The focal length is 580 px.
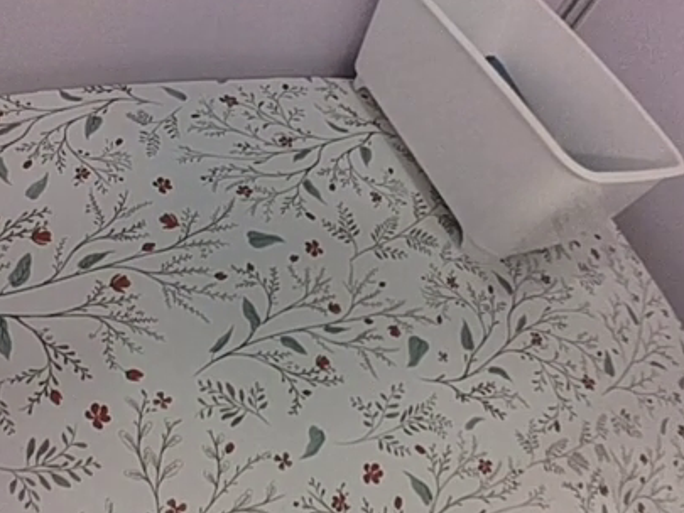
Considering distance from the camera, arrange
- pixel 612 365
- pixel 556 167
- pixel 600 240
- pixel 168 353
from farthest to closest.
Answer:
pixel 600 240, pixel 612 365, pixel 556 167, pixel 168 353

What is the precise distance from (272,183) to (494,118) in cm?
21.0

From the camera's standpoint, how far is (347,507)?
37.5cm

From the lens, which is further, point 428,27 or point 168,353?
point 428,27

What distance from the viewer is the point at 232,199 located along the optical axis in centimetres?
49.7

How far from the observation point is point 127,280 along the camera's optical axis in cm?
41.0

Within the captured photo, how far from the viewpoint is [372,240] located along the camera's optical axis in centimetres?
53.7

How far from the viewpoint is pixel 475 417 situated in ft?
1.526

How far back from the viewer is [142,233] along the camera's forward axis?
44.0cm

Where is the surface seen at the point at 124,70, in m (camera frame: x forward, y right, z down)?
(0.536, -0.219, -0.192)

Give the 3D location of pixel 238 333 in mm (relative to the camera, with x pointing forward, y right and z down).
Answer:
(423, -77, 57)

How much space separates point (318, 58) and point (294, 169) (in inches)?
7.72

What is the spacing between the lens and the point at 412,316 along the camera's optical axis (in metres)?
0.503

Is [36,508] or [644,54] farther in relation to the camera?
[644,54]

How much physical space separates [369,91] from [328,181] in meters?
0.186

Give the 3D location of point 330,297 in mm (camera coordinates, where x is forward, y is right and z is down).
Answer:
(478, -10, 34)

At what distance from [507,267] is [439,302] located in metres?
0.117

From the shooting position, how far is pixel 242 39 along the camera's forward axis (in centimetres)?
58.6

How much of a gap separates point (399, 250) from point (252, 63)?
27.6 cm

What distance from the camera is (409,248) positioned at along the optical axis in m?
0.551

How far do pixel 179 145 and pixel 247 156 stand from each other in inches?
2.58

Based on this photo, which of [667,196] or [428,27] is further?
[667,196]

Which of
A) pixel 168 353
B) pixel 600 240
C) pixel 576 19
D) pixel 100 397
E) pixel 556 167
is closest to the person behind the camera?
pixel 100 397
